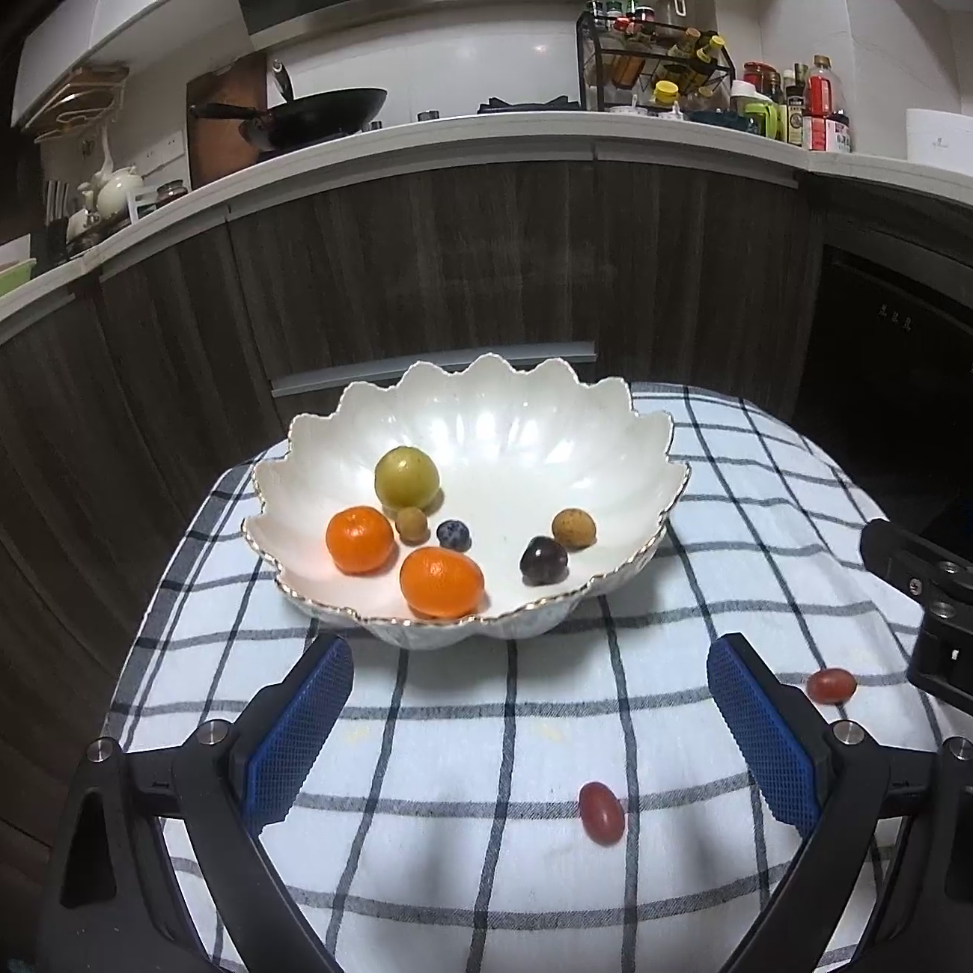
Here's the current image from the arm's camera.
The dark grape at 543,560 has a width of 1.1 inches.
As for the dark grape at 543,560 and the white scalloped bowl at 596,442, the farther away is the white scalloped bowl.
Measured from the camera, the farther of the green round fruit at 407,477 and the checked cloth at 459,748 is the green round fruit.
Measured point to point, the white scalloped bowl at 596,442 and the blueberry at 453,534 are 5.3 inches apart.
